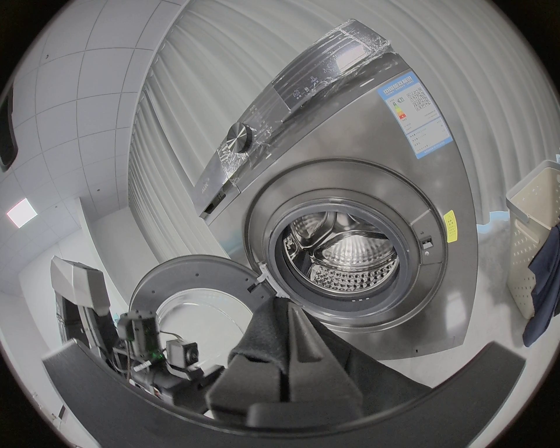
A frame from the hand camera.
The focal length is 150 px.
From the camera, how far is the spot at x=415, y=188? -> 176 millimetres.
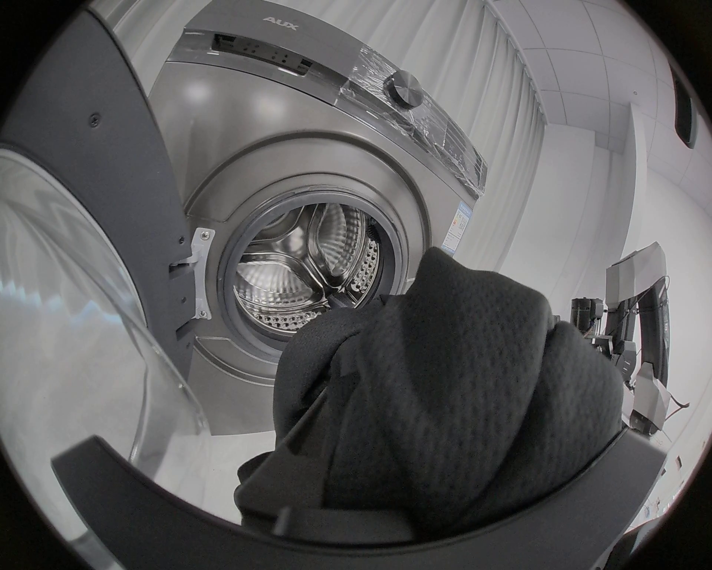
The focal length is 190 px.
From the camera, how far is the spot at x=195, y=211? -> 180 millimetres.
